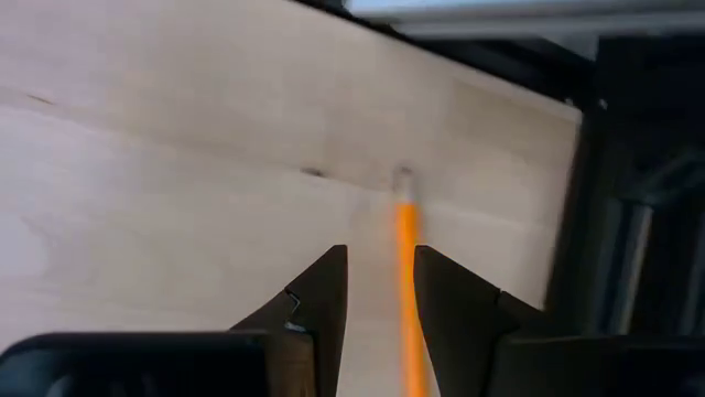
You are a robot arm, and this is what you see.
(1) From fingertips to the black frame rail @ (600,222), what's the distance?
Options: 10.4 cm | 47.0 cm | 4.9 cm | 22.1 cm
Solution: 10.4 cm
